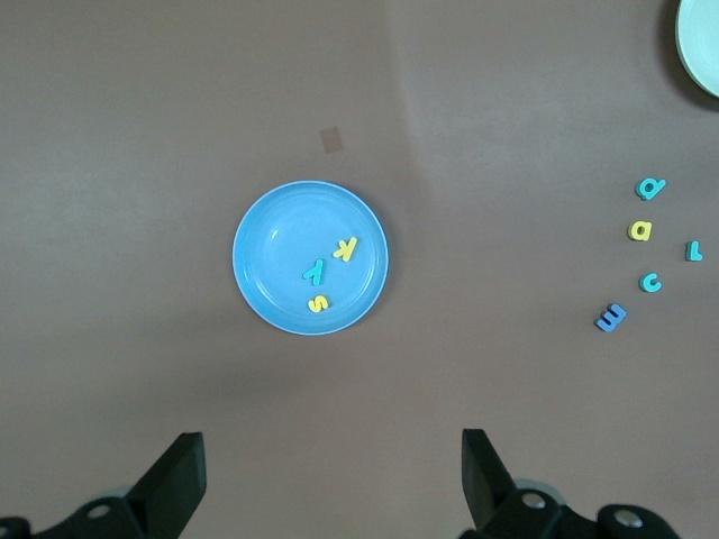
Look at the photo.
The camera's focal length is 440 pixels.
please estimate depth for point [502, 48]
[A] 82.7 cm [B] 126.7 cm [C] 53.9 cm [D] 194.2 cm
[C]
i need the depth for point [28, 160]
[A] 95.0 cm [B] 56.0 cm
[B]
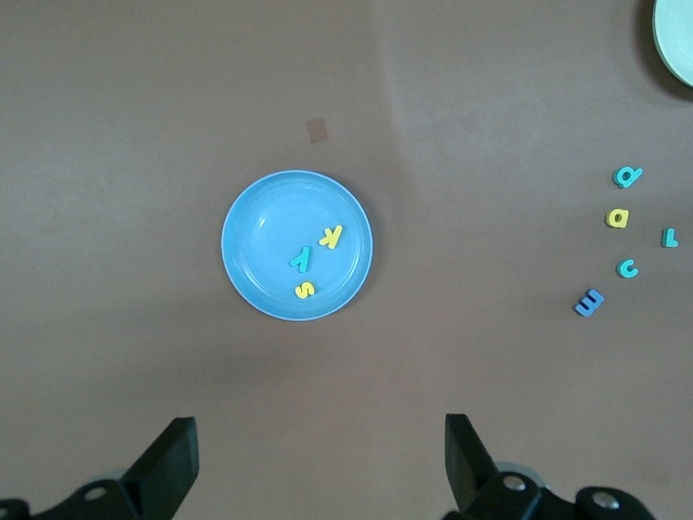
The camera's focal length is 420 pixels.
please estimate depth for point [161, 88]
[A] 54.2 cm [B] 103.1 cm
[A]
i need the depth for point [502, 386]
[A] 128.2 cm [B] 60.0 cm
[B]
